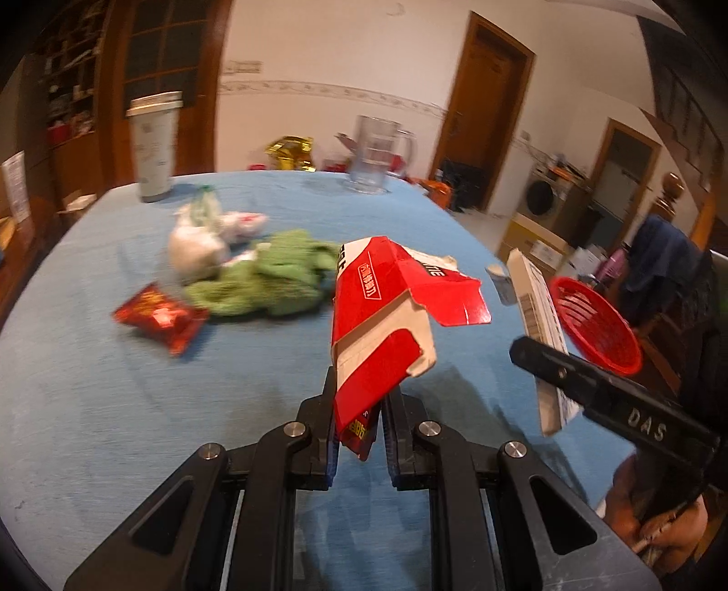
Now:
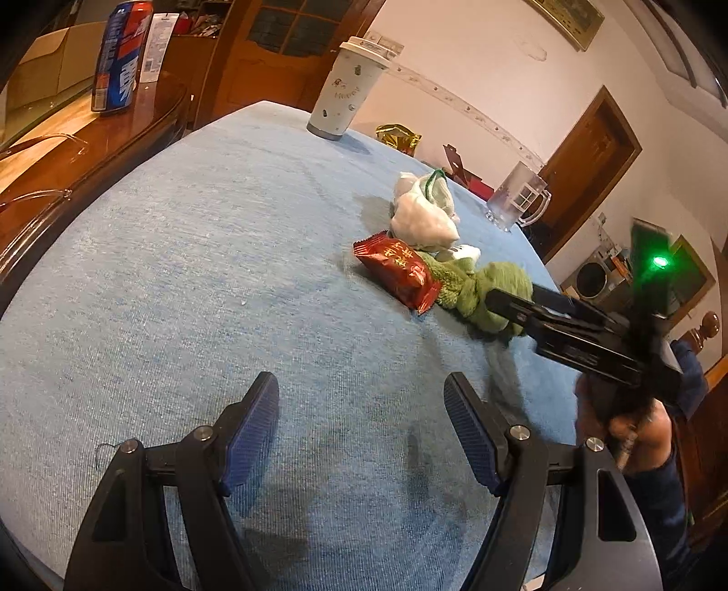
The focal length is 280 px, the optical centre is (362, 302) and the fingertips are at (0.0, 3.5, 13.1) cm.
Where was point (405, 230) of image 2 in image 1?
[176, 269]
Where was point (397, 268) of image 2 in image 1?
[147, 319]
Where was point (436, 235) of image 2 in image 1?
[191, 260]
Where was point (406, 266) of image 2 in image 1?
[151, 314]
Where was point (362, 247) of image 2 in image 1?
[120, 313]
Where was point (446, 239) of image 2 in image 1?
[206, 258]
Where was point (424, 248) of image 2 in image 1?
[195, 277]
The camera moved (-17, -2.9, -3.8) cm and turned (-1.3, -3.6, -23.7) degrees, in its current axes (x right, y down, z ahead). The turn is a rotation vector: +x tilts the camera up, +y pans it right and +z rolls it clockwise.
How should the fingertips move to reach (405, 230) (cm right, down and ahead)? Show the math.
In image 1: (176, 269)
Lens distortion: too large to triangulate
Depth by eye ≈ 26.3 cm
Right of the camera ≈ 4.2 cm
Down from the camera ≈ -6.9 cm
Offset = (right, down, depth) − fingertips = (4.2, -6.9, 26.3) − (0.0, 3.5, 13.1) = (4.2, -10.4, 13.2) cm
Between the fingers? no
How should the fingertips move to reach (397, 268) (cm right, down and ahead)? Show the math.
In image 1: (147, 319)
Lens distortion: too large to triangulate
Depth by eye ≈ 21.1 cm
Right of the camera = (x − centre x) × depth ÷ focal length = (397 − 362) × 21.1 ÷ 280 = 2.6 cm
Down from the camera = (y − centre y) × depth ÷ focal length = (268 − 302) × 21.1 ÷ 280 = -2.6 cm
Offset = (right, down, depth) − fingertips = (2.6, -2.6, 21.1) − (0.0, 3.5, 13.1) = (2.6, -6.1, 8.0) cm
Between the fingers? no
